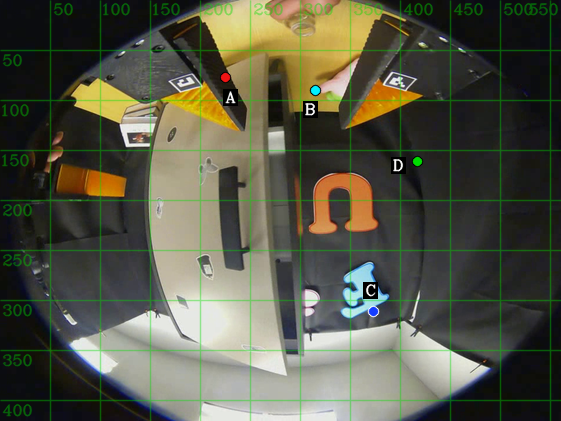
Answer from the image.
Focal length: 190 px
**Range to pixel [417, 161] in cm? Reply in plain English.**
Around 67.9 centimetres.

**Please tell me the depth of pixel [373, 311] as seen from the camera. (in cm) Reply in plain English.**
Looks like 83.6 centimetres.

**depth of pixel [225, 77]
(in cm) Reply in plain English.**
Maybe 8.5 centimetres.

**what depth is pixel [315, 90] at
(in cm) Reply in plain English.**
It's roughly 56.6 centimetres from the lens.

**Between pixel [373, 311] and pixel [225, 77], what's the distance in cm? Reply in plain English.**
Roughly 121.6 centimetres.

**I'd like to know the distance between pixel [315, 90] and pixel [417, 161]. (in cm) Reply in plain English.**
About 58.6 centimetres, straight-line.

